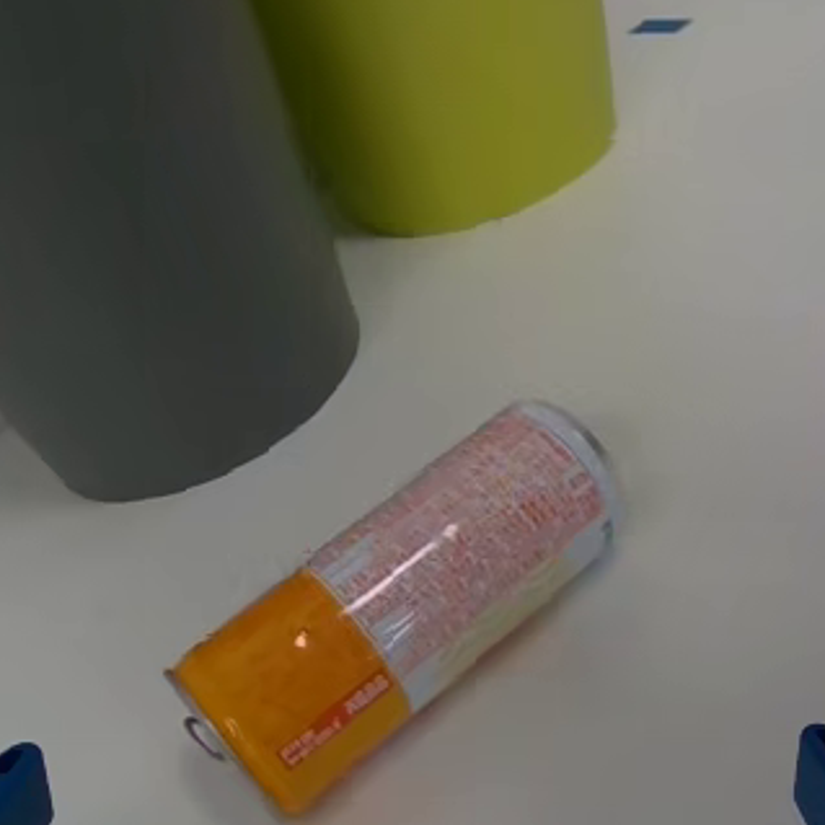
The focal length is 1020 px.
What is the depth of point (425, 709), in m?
0.294
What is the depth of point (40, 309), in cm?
36.0
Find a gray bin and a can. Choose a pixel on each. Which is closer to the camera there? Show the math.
Gray bin: at (86, 164), depth ≈ 33.3 cm
Can: at (399, 606), depth ≈ 26.5 cm
Depths: 26.5 < 33.3
Answer: can
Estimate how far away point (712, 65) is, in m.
0.566
